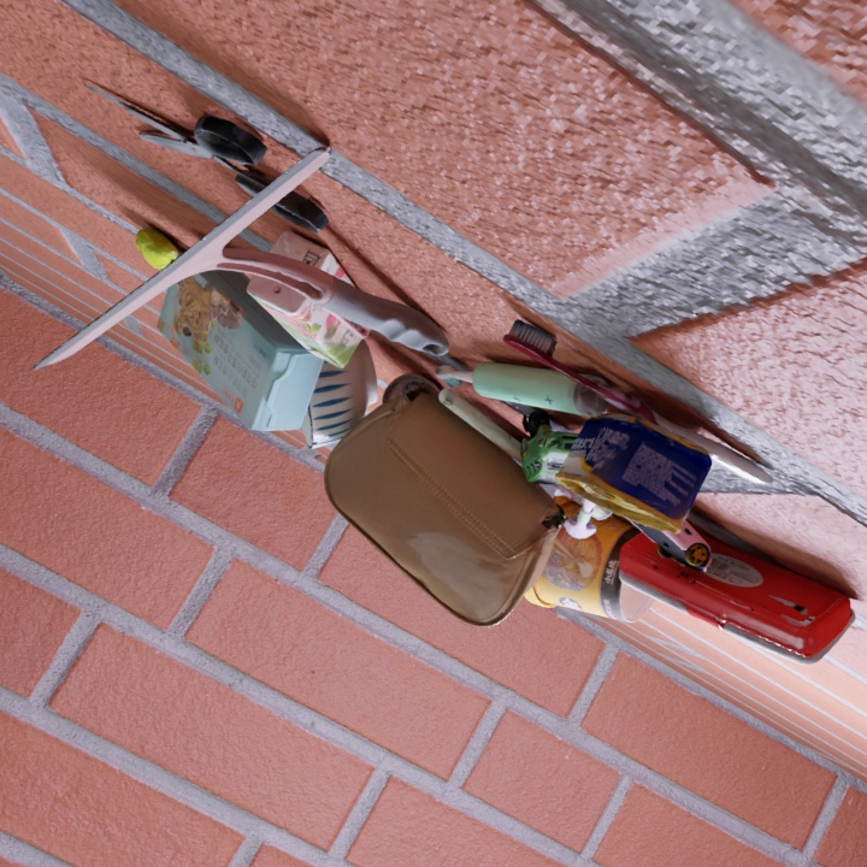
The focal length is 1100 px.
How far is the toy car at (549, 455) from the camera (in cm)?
85.0
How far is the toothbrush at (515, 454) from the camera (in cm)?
90.5
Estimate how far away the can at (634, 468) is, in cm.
70.2
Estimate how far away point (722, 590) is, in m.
0.916
